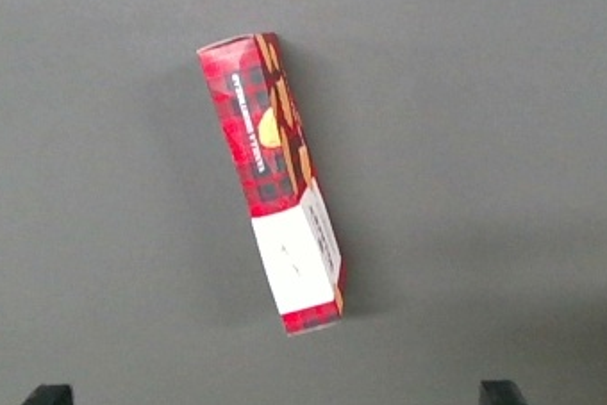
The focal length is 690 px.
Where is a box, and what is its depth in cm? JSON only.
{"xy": [275, 181], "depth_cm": 48.4}
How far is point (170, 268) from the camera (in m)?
0.601
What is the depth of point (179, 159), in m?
0.581
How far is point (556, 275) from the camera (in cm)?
58.7
